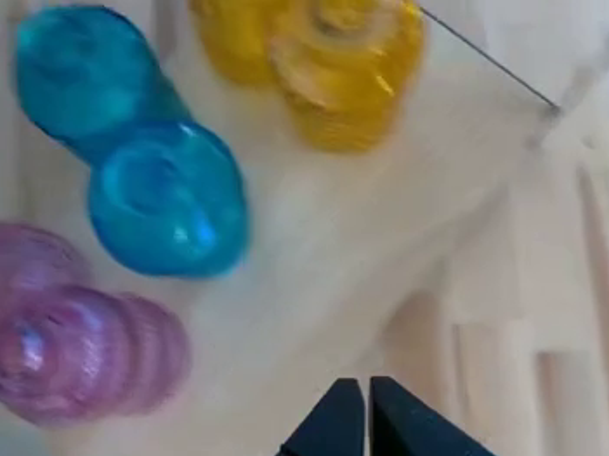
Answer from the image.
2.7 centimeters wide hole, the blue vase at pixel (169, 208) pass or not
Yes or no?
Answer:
No
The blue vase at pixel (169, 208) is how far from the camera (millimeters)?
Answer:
Approx. 232 millimeters
